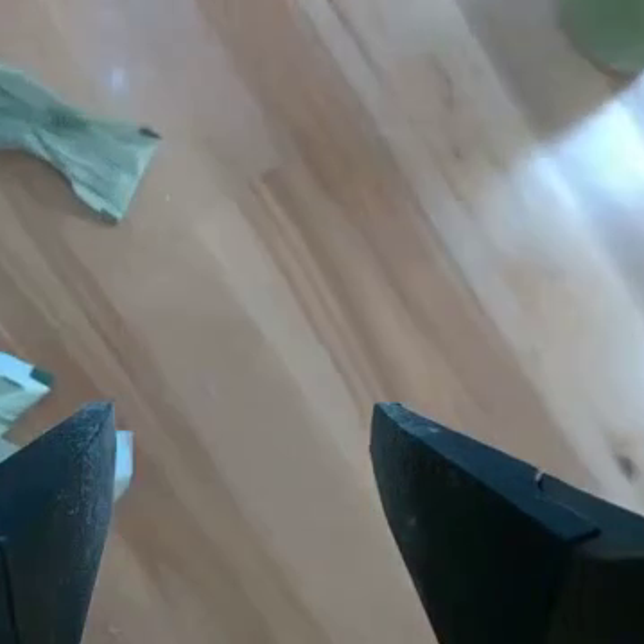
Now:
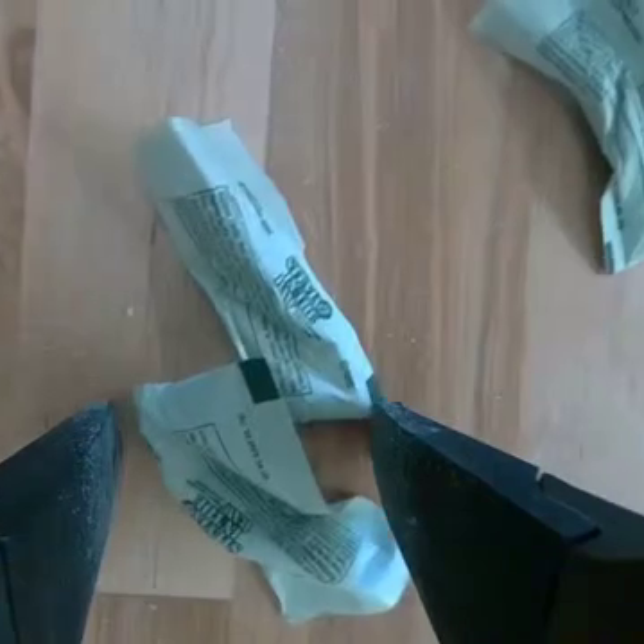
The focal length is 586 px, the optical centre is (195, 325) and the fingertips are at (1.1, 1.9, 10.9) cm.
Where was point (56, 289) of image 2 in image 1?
out of view
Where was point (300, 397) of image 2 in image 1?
out of view
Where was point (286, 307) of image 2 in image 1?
out of view
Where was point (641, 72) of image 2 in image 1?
[39, 120]
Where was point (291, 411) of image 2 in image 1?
out of view
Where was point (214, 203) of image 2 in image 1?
out of view
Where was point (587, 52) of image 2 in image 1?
[4, 127]
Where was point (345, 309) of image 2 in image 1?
out of view
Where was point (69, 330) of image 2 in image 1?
out of view
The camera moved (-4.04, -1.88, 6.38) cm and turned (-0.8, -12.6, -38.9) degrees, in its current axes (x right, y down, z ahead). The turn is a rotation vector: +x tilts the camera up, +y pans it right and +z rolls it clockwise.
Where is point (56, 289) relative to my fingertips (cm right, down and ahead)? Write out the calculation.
In image 1: out of view, so can't triangulate
Depth: about 10.4 cm
Right of the camera = (x - centre x) * depth / focal length = (56 - 195) * 10.4 / 586 = -2.5 cm
Down from the camera = (y - centre y) * depth / focal length = (289 - 325) * 10.4 / 586 = -0.6 cm
From the fingertips = (right, down, depth) - fingertips = (-2.5, -0.6, 10.4) - (1.1, 1.9, 10.9) = (-3.6, -2.5, -0.5) cm
Between the fingers? no
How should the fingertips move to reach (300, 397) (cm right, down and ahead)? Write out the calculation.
In image 1: out of view, so can't triangulate
Depth: about 10.2 cm
Right of the camera = (x - centre x) * depth / focal length = (300 - 195) * 10.2 / 586 = 1.8 cm
Down from the camera = (y - centre y) * depth / focal length = (397 - 325) * 10.2 / 586 = 1.3 cm
From the fingertips = (right, down, depth) - fingertips = (1.8, 1.3, 10.2) - (1.1, 1.9, 10.9) = (0.7, -0.6, -0.7) cm
Between the fingers? yes
